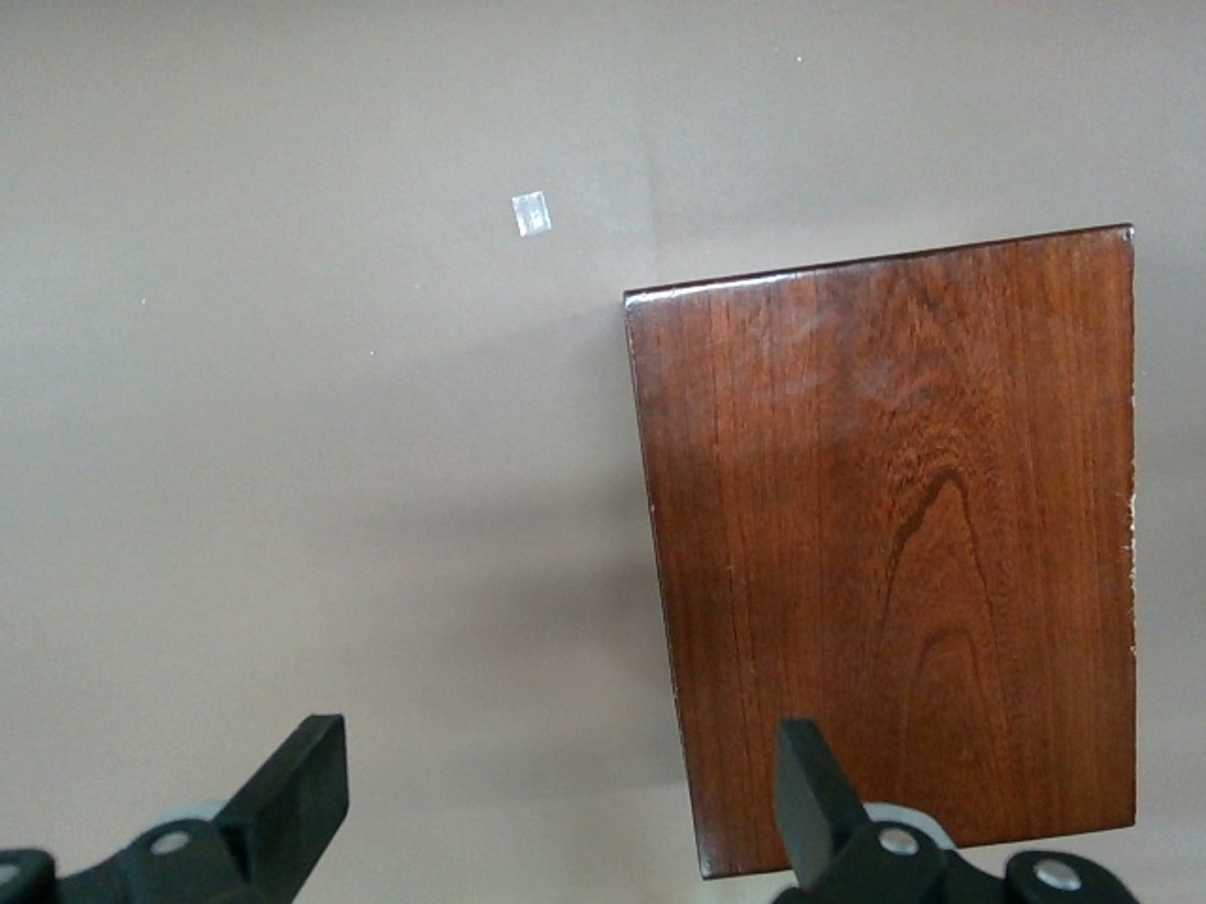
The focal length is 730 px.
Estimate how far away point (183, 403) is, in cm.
58.6
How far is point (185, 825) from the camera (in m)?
0.125
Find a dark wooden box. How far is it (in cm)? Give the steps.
Pixel: (884, 547)
Edges: (660, 584), (1133, 525)
Size in the image = √((1133 − 660)² + (584 − 525)²) = 477 px
True size ≈ 25.6 cm
Depth = focal length × true size ÷ size in the image = 730 × 25.6 ÷ 477 = 39.2 cm
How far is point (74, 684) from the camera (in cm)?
62.9
